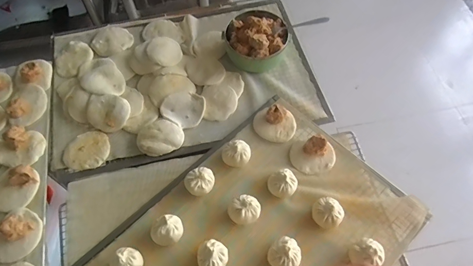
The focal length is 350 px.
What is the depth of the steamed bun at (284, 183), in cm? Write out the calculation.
Endpoints: (266, 183), (298, 183)
True size ≈ 5.9 cm
Size in the image = 298 - 266 = 32 px
Distance = focal length × true size / size in the image = 350 × 5.9 / 32 = 64.5 cm
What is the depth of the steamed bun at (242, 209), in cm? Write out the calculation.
Endpoints: (227, 209), (261, 209)
True size ≈ 6.2 cm
Size in the image = 261 - 227 = 34 px
Distance = focal length × true size / size in the image = 350 × 6.2 / 34 = 63.8 cm
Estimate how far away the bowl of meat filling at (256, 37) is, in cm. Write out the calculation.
Endpoints: (222, 36), (289, 36)
True size ≈ 15.7 cm
Size in the image = 289 - 222 = 67 px
Distance = focal length × true size / size in the image = 350 × 15.7 / 67 = 82.0 cm
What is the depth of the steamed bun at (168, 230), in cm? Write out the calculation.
Endpoints: (150, 231), (183, 231)
True size ≈ 6.0 cm
Size in the image = 183 - 150 = 33 px
Distance = focal length × true size / size in the image = 350 × 6.0 / 33 = 63.6 cm
